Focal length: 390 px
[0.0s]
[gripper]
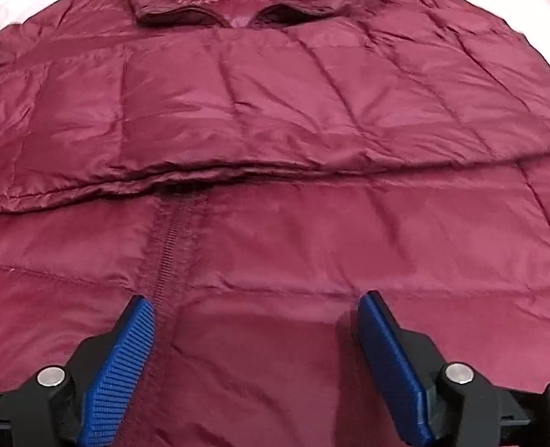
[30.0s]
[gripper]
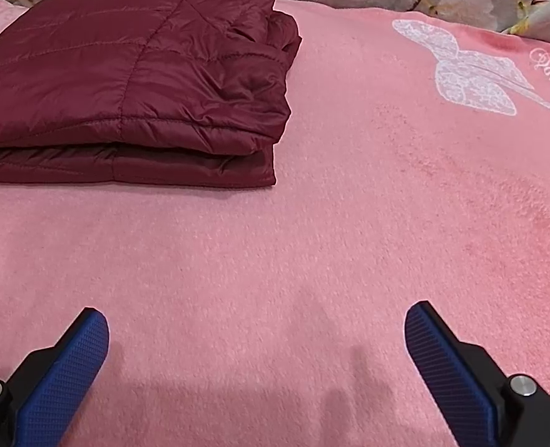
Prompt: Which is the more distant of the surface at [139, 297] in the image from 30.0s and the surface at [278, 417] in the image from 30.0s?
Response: The surface at [139, 297] in the image from 30.0s

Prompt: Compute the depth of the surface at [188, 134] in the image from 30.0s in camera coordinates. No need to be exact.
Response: 20 cm

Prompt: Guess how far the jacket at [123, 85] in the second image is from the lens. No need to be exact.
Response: 20 cm

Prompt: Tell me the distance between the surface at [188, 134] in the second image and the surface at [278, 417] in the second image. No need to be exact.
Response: 14 cm

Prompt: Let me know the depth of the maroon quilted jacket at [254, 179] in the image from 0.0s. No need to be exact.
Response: 16 cm

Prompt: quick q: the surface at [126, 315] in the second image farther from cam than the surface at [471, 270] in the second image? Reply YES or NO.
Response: NO

